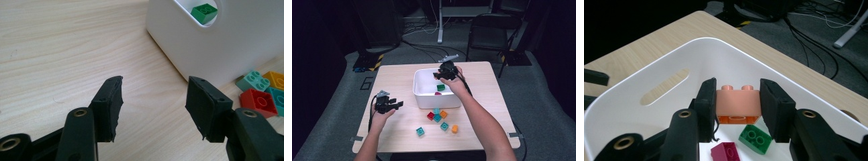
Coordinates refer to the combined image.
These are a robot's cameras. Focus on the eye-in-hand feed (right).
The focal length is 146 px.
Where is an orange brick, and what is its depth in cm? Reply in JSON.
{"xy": [738, 100], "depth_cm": 10.0}
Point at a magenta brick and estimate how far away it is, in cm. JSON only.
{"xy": [727, 152], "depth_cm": 23.2}
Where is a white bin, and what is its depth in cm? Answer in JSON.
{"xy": [651, 111], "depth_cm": 21.9}
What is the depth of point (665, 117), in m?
0.251
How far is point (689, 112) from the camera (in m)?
0.070
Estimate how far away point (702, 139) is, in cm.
7.8
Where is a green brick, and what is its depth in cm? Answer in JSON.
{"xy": [755, 139], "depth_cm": 24.0}
